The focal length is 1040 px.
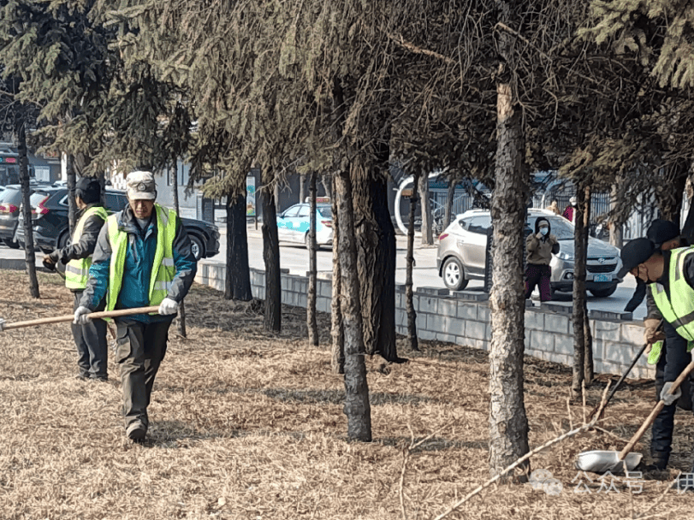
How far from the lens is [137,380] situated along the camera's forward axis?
6581mm

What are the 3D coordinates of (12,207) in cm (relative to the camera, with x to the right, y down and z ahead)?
(-783, -123, 2433)

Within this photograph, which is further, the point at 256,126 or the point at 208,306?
the point at 208,306

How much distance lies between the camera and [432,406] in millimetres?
8159

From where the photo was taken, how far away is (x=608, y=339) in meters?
10.2

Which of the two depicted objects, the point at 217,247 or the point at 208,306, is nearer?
the point at 208,306

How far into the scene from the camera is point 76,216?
1403cm

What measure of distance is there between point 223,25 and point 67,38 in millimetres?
5007

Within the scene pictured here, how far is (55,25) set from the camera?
36.0ft

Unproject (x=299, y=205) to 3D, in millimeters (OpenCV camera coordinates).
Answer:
(-1524, -1728, 33088)

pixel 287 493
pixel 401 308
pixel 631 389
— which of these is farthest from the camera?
pixel 401 308

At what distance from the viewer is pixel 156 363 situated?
682 centimetres

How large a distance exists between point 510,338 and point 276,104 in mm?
2207

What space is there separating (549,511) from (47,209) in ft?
62.3

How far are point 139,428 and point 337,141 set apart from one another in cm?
219

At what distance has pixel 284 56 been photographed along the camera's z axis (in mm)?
5995

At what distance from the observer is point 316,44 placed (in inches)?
234

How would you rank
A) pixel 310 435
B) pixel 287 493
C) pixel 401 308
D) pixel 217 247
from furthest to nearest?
1. pixel 217 247
2. pixel 401 308
3. pixel 310 435
4. pixel 287 493

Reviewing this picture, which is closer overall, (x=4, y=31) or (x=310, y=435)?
(x=310, y=435)

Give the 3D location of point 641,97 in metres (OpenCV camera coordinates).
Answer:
(1.99, -1.10, 7.05)

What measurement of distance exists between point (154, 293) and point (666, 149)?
363 cm

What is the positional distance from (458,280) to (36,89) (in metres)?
10.2

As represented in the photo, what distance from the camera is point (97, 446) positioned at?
21.0 ft
